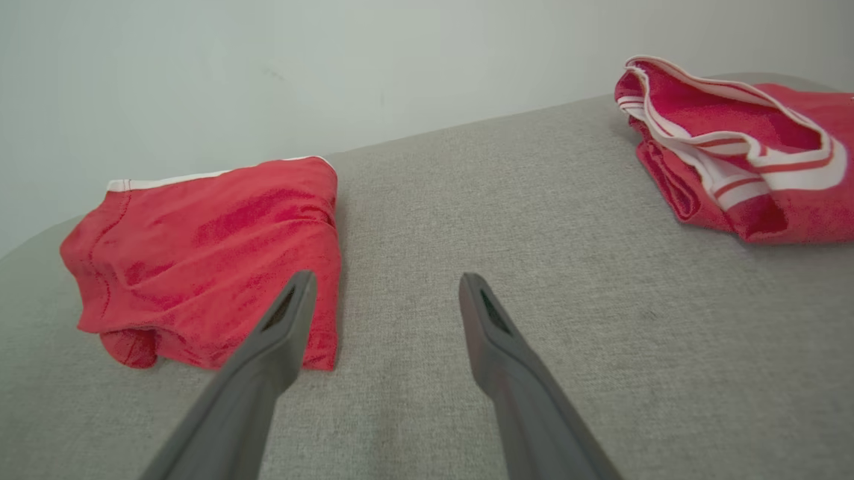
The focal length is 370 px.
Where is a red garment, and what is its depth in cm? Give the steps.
Position in the image: (185, 253)
Edge pixels: (65, 263), (340, 263)
Size in the image = 340 - 65 = 275 px
Actual size ~ 17.0 cm
Distance = focal length * actual size / size in the image = 370 * 17.0 / 275 = 22.9 cm
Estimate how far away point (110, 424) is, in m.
0.20
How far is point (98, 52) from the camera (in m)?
0.57
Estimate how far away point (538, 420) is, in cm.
6.5
